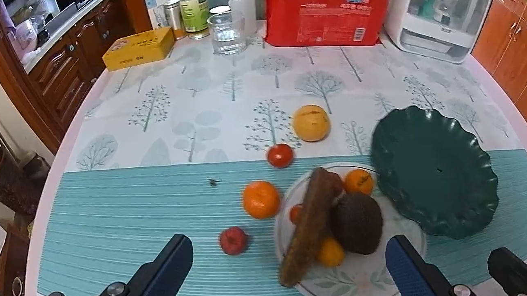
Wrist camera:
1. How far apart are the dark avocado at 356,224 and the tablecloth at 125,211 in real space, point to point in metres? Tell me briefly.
Roughly 0.309 meters in a straight line.
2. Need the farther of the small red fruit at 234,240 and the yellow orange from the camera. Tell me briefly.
Looks like the yellow orange.
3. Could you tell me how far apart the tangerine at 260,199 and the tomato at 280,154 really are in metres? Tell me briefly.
Roughly 0.075 meters.
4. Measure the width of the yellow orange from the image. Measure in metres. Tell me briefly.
The yellow orange: about 0.056 meters.
